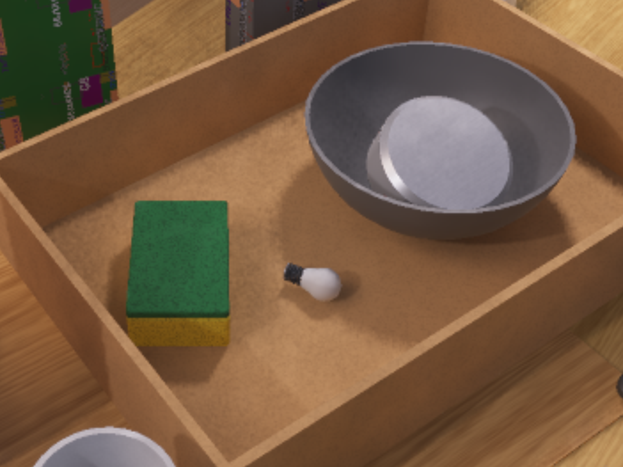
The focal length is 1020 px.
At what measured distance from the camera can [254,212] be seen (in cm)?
68.5

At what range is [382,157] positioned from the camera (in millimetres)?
633

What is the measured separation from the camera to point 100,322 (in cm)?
52.8

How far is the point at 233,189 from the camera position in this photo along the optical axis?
0.699m

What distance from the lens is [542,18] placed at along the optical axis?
2.829ft

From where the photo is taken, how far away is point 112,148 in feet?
2.175

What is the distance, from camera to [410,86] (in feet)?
2.392

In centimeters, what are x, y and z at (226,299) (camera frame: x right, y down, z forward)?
(-4.9, 3.8, 58.9)

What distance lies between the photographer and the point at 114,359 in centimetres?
53.7

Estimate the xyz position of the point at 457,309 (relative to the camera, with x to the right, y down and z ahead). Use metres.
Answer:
(0.086, 0.045, 0.638)

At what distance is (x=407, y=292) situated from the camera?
64.5 centimetres

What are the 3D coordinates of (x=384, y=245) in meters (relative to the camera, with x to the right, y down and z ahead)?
(0.046, 0.008, 0.670)
